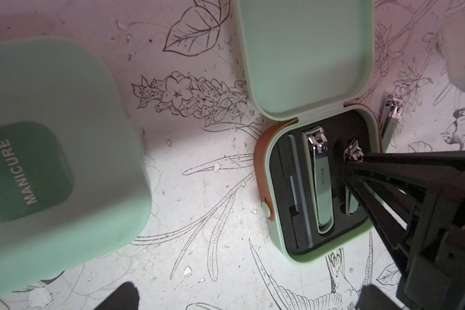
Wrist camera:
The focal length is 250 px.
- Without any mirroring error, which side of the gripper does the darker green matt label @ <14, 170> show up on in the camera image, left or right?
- left
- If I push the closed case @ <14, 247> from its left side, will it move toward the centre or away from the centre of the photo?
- toward the centre
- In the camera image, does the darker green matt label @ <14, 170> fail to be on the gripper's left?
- no
